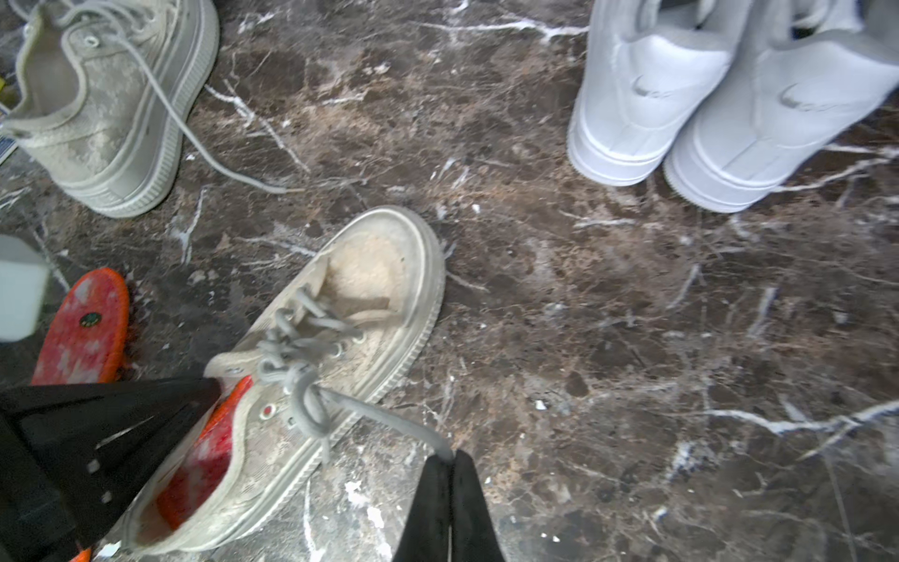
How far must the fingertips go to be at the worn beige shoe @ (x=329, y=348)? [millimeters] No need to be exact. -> 126 mm.
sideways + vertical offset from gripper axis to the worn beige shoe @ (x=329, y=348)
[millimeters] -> Left 73 mm, then down 31 mm.
